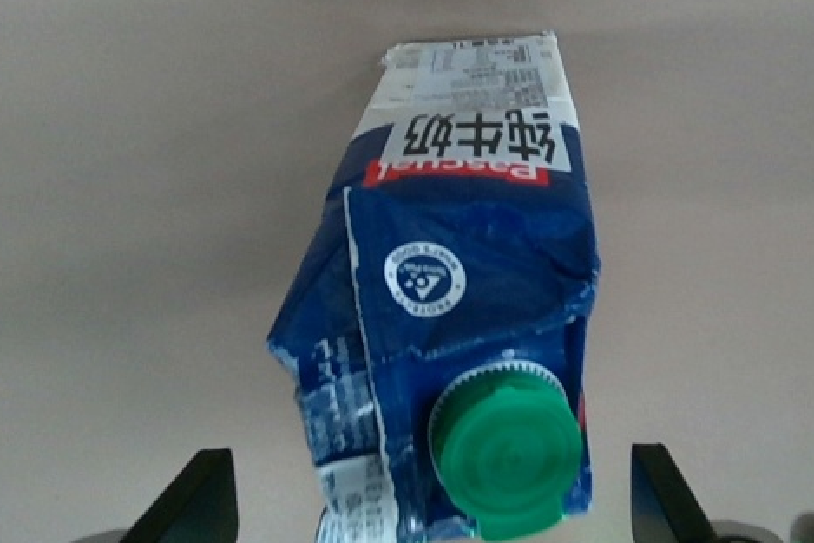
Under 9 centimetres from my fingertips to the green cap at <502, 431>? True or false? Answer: true
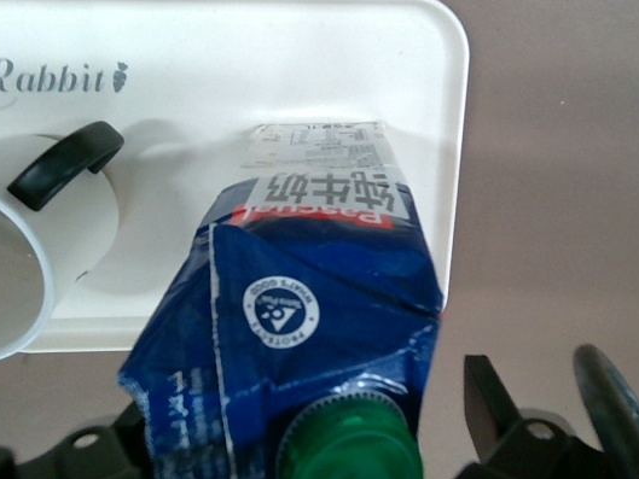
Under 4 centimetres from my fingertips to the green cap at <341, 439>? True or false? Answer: false
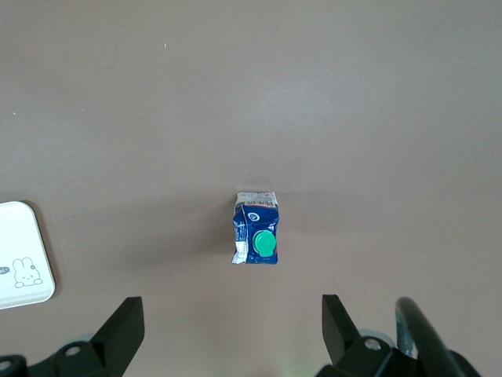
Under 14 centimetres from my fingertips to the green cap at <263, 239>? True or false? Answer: false
